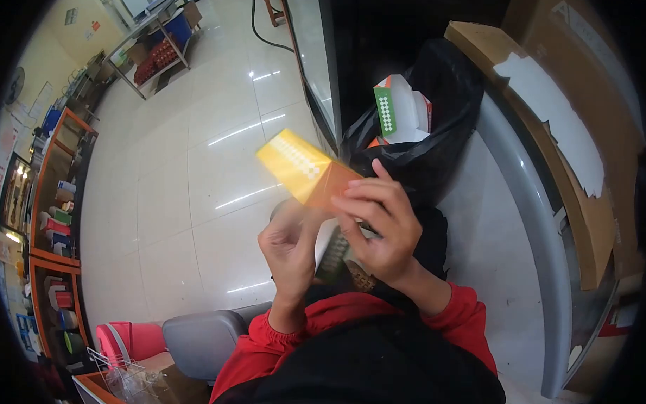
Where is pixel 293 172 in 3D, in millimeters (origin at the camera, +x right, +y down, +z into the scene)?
(-28, -27, 201)

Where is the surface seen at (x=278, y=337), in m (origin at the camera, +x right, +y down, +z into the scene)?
(-0.067, 0.205, 0.279)

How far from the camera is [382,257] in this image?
0.196 m

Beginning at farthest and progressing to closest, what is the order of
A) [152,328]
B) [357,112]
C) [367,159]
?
[152,328]
[357,112]
[367,159]

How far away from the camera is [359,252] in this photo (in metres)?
0.207

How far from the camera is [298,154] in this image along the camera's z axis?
21.0 cm

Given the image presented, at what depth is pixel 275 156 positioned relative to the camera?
0.218m

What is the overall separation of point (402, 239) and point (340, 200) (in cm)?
6.6

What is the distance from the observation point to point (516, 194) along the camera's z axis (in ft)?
0.916

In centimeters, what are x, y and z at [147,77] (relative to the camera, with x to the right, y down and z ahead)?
(-181.1, -129.6, 140.6)

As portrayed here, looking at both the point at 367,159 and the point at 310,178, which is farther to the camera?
the point at 367,159

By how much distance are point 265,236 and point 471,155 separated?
1.422 ft

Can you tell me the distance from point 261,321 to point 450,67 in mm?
595

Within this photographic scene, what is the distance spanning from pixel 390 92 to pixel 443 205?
1.213 ft

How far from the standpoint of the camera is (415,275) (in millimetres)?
242

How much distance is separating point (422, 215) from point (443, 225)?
0.075m

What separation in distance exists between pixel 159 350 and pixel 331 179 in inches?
53.41

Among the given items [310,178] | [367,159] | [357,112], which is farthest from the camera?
[357,112]

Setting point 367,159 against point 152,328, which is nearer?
point 367,159

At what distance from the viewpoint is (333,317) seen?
0.415 meters

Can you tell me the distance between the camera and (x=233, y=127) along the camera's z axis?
1.405m

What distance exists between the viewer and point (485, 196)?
371 millimetres
